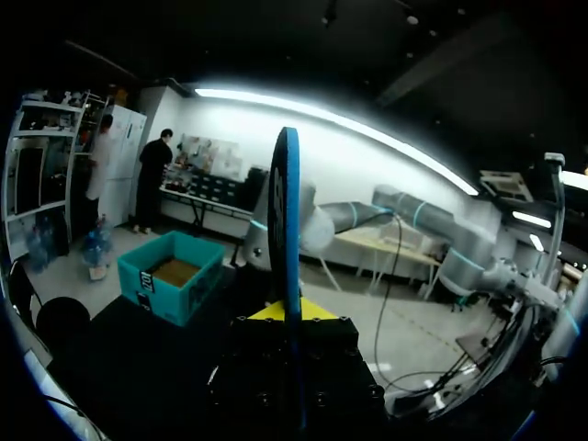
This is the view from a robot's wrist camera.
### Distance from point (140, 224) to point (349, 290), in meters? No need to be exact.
~3.56 meters

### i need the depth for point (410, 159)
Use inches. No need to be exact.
~123 inches

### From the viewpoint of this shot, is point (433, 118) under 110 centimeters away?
Nope

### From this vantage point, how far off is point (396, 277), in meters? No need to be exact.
~3.56 meters

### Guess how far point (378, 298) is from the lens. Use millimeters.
~2733 millimeters

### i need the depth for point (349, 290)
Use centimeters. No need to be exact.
~279 centimeters

